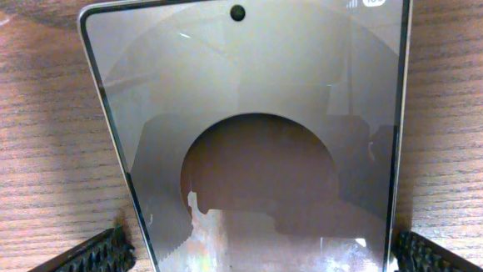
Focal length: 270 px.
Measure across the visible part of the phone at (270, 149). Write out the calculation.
True span ≈ 8.2 cm
Endpoints: (116, 149), (399, 149)
Apparent span = 399 - 116 = 283 px
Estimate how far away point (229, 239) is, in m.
0.091
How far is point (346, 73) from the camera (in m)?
0.068
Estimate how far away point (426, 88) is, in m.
0.076
